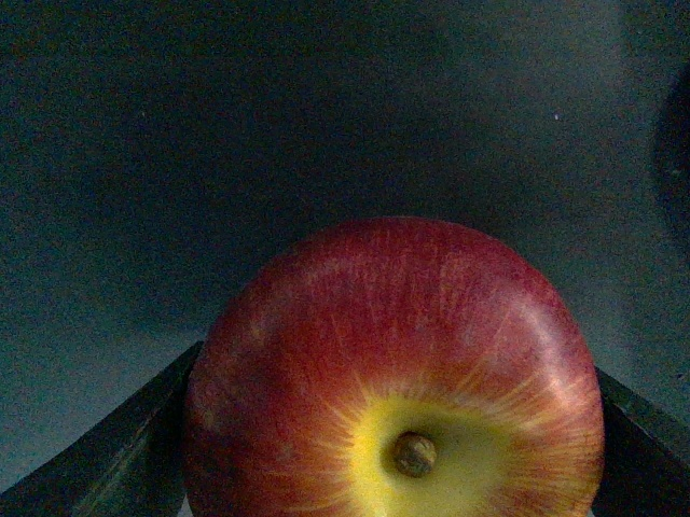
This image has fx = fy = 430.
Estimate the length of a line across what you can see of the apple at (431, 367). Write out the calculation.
Physical size ≈ 6.9 cm
Edge pixels: (194, 367), (593, 367)
Size in pixels = 593 - 194 = 399 px
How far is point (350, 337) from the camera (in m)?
0.065
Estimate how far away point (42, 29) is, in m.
0.118
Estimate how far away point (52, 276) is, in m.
0.120
